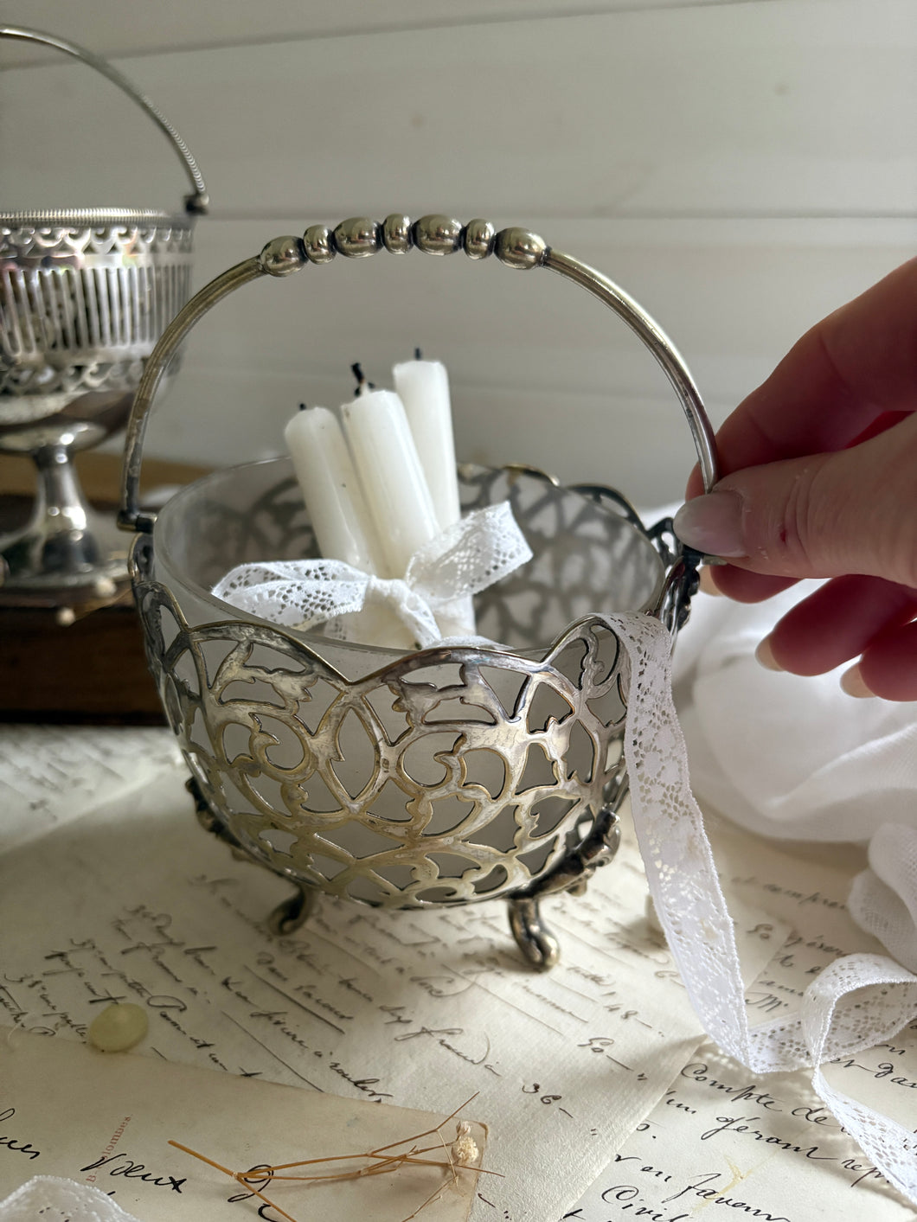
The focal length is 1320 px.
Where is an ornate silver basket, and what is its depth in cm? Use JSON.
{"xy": [413, 718], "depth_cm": 22.4}
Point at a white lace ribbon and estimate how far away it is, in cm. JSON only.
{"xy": [406, 597], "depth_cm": 26.7}
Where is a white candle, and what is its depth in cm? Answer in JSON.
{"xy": [435, 459], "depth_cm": 31.1}
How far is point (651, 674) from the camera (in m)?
0.235
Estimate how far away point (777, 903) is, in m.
0.289
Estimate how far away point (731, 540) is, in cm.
24.5
